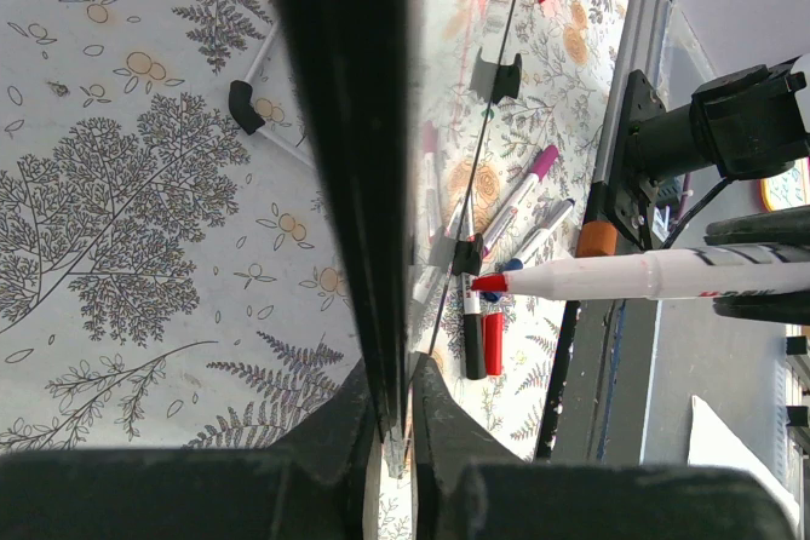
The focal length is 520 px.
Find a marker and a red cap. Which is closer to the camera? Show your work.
Marker: pixel (746, 269), depth ≈ 9.9 cm
Red cap: pixel (495, 320), depth ≈ 34.4 cm
Comparison: 9.9 < 34.4
Closer: marker
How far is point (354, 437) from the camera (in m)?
0.084
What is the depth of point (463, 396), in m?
0.328
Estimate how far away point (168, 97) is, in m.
0.237
